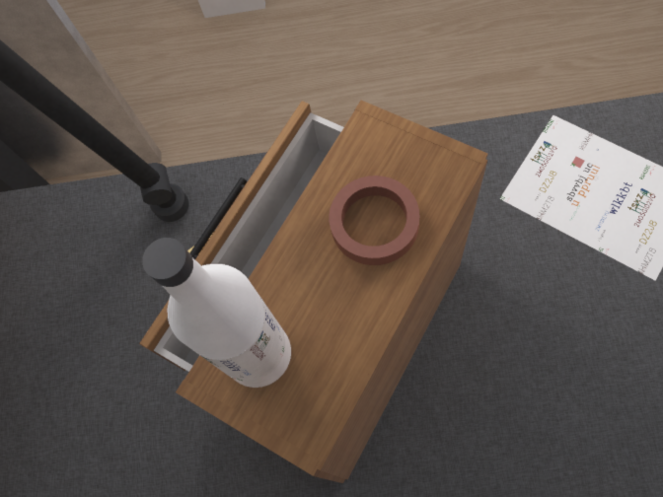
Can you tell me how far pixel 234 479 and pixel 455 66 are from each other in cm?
162.1

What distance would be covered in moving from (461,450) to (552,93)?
146.3cm

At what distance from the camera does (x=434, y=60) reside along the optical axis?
216.5cm

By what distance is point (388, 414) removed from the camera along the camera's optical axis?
1.025 meters

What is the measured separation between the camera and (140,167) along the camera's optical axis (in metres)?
1.044

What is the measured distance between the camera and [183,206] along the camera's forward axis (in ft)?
3.859

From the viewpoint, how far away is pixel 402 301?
706 millimetres

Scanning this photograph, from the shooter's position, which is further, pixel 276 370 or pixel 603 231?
pixel 603 231

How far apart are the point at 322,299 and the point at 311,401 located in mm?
116

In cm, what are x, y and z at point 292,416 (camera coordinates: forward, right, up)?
(67.1, -4.2, -18.1)

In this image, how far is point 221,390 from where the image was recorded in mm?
690

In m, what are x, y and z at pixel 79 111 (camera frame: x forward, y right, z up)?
(0.894, -0.358, 0.194)

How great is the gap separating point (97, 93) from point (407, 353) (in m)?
1.255

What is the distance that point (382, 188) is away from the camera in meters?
0.739

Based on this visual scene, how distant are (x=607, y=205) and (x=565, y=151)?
0.129 meters

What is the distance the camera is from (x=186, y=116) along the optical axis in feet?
7.151

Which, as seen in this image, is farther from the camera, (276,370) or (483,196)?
(483,196)

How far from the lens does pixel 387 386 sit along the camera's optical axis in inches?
35.13

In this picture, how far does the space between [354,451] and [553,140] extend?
0.692m

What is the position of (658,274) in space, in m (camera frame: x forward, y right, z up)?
(1.065, 0.561, -0.045)
